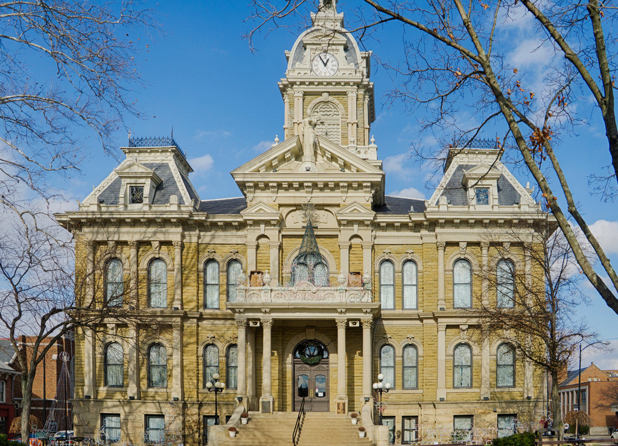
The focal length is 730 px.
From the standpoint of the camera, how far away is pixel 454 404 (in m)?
31.6

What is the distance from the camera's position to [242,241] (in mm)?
33531

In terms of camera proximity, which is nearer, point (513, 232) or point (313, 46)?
point (513, 232)

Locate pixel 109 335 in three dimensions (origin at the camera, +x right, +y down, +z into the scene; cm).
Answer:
(-903, 509, 3291)

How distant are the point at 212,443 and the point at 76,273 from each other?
9848mm

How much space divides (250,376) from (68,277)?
10856 mm

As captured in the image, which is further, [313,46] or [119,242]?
[313,46]

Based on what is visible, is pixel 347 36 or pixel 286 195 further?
pixel 347 36

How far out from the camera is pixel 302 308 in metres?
29.8

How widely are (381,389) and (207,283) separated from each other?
9662mm

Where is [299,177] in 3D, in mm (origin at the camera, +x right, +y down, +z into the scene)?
(-445, -2035, 32469)

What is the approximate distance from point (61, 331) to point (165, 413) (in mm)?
9207

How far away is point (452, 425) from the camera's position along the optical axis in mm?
31453

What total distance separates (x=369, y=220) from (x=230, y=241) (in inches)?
256

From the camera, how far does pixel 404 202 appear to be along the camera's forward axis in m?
38.6

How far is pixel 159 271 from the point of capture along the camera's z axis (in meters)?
33.6

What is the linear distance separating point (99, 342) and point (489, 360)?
57.6 ft

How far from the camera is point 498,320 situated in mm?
30125

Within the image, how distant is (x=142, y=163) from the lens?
36219 mm

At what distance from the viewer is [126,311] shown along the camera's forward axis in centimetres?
2889

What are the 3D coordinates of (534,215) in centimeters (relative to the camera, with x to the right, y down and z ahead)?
(998, -33, 3219)
